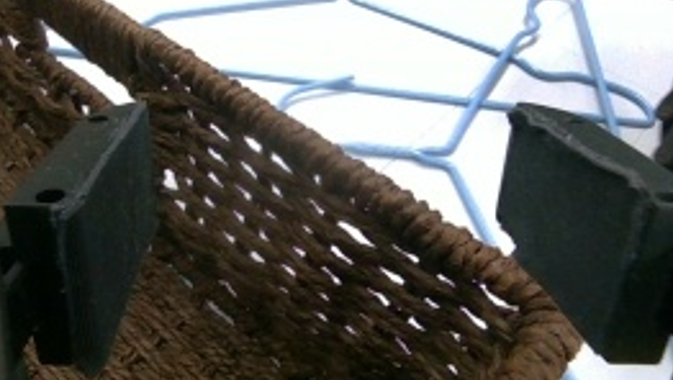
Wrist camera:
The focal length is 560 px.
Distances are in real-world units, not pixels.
- dist pixel (445, 29) to pixel (137, 116): 33cm.
- dist pixel (502, 88) to pixel (507, 260): 26cm.
- dist pixel (525, 317) to pixel (399, 114): 23cm.
- more distant of pixel (502, 88) / pixel (137, 116): Pixel (502, 88).
- pixel (507, 260) distance from viewpoint: 13cm.
- measured depth of pixel (399, 114): 33cm.
- pixel (525, 317) camera depth: 12cm.
- closer to viewer pixel (227, 145) vs pixel (445, 29): Pixel (227, 145).
